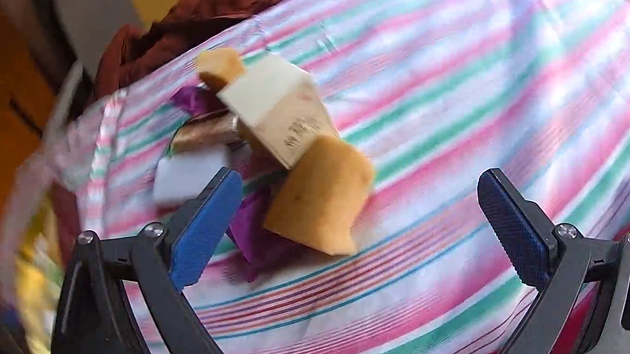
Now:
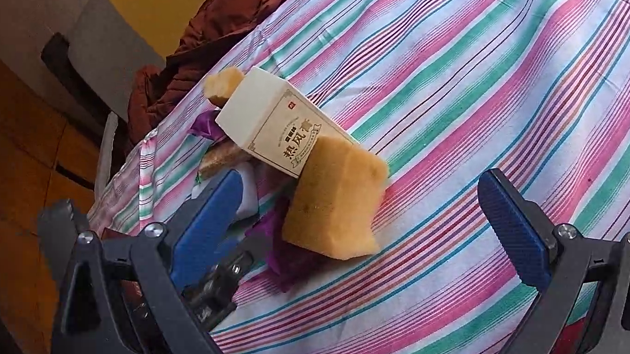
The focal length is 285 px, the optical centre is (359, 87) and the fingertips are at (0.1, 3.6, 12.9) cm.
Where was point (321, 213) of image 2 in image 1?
[314, 206]
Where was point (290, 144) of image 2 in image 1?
[293, 135]
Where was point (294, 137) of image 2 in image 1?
[297, 129]
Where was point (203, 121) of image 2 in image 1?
[187, 94]
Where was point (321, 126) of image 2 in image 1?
[323, 125]
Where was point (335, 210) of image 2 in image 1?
[329, 205]
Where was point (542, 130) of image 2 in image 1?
[518, 169]
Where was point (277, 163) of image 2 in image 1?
[277, 152]
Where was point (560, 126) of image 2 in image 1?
[533, 168]
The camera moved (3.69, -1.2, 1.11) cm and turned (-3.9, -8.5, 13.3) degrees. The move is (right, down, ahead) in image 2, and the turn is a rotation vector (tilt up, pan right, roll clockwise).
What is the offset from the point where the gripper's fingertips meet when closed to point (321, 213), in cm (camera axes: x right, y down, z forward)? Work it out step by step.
In image 1: (314, 206)
Lens distortion: small
Corrected for the turn = (314, 206) rotated by (3.9, 8.5, -13.3) degrees = (382, 185)
Disparity in x = 382 − 321 = 61 px
Pixels from centre = 382 − 359 = 23 px
Depth = (focal length × move right − pixels from centre × move ahead) / disparity = (285 × 3.69 − 23 × 1.11) / 61 = (1051.65 − 25.53) / 61 = 1026.12 / 61 = 16.8 cm
Right of the camera ≈ -2.4 cm
Down from the camera ≈ 8.0 cm
Offset = (right, down, depth) − fingertips = (-2.4, 8.0, 16.8) − (0.1, 3.6, 12.9) = (-2.5, 4.4, 3.9) cm
Between the fingers? no
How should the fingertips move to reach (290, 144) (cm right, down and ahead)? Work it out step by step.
In image 1: (293, 135)
Lens distortion: small
Corrected for the turn = (293, 135) rotated by (3.9, 8.5, -13.3) degrees = (347, 123)
Disparity in x = 347 − 290 = 57 px
Pixels from centre = 347 − 359 = -12 px
Depth = (focal length × move right − pixels from centre × move ahead) / disparity = (285 × 3.69 − (-12) × 1.11) / 57 = (1051.65 − (-13.32)) / 57 = 1064.97 / 57 = 18.7 cm
Right of the camera ≈ -4.7 cm
Down from the camera ≈ 3.8 cm
Offset = (right, down, depth) − fingertips = (-4.7, 3.8, 18.7) − (0.1, 3.6, 12.9) = (-4.8, 0.2, 5.8) cm
Between the fingers? no
